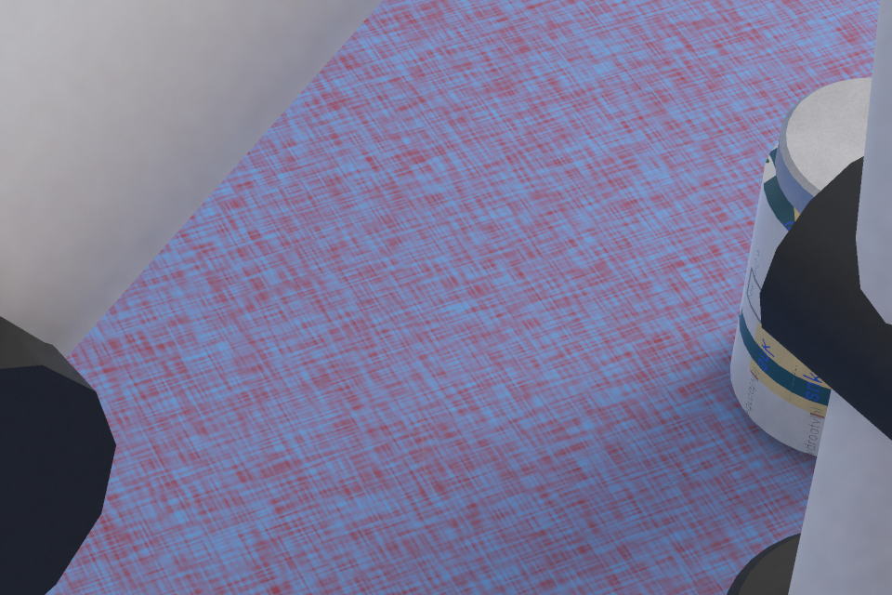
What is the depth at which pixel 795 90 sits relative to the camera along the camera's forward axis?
3.769ft

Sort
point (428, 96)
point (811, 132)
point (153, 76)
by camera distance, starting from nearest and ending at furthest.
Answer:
1. point (153, 76)
2. point (811, 132)
3. point (428, 96)

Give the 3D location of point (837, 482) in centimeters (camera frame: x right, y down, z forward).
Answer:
(11.5, 5.4, 84.0)

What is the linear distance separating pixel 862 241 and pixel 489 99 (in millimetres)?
376

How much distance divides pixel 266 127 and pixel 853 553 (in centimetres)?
39.3

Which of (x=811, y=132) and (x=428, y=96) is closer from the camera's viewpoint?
(x=811, y=132)

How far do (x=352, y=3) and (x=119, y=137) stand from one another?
0.048m

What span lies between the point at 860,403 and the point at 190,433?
290 millimetres

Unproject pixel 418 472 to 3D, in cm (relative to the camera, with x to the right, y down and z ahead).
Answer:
(-1.0, 6.1, 99.5)

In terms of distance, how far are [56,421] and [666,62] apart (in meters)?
0.699

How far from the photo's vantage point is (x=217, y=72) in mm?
485

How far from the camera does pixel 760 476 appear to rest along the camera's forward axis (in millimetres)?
1002

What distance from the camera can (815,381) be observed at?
97.8cm

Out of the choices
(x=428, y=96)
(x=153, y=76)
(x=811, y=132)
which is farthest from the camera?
(x=428, y=96)

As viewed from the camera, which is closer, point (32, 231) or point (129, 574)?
point (32, 231)

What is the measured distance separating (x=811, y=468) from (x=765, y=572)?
0.291ft

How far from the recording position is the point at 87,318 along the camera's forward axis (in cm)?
49.9

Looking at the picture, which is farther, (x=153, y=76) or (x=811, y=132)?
(x=811, y=132)

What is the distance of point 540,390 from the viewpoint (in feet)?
3.366

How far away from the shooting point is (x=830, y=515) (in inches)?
33.50

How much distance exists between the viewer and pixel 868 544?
2.765 feet

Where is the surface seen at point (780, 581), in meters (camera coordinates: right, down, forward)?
(0.108, 0.092, 0.923)

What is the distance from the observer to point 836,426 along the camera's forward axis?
2.725ft
